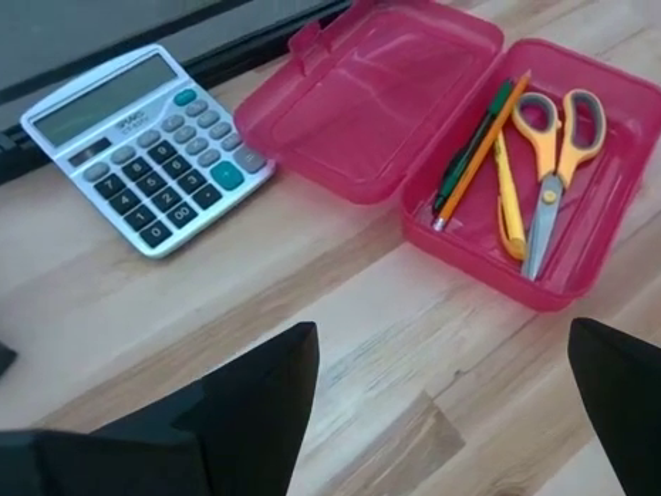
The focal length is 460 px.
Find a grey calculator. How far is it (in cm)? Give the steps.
Pixel: (131, 127)
Endpoints: (90, 198), (205, 91)
Span in pixels = √((205 − 90)² + (198 − 91)²) = 157 px
True span ≈ 11.9 cm
Distance = focal length × true span / span in pixels = 460 × 11.9 / 157 = 34.9 cm
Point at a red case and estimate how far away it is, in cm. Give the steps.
Pixel: (364, 114)
Endpoints: (290, 44), (623, 211)
Span in pixels = √((623 − 290)² + (211 − 44)²) = 373 px
True span ≈ 29.5 cm
Distance = focal length × true span / span in pixels = 460 × 29.5 / 373 = 36.4 cm
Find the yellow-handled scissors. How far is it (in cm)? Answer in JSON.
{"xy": [555, 175], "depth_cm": 35.5}
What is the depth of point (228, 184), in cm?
33.7
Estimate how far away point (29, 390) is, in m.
0.28
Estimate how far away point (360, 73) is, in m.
0.40
